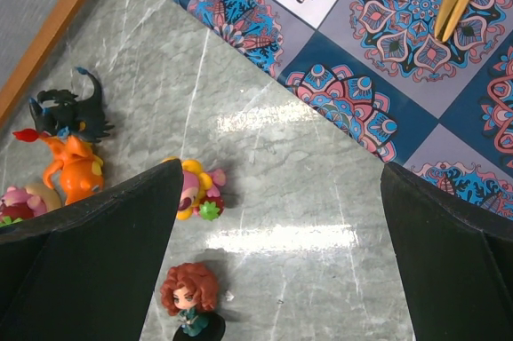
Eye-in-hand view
Question: how much left or right till im lined up with the pink-and-yellow toy at 200,199
Give it in centimeters. No need to be exact.
Answer: Left 7 cm.

Question: Tell me whether the red-haired doll at 190,288 sits left of the fingers. (yes/no)
Answer: Yes.

Question: Determine if the end effector, advanced 8.9 cm along its pointing direction, would still be short of the pink-and-yellow toy at 200,199. (yes/no)
Answer: No.

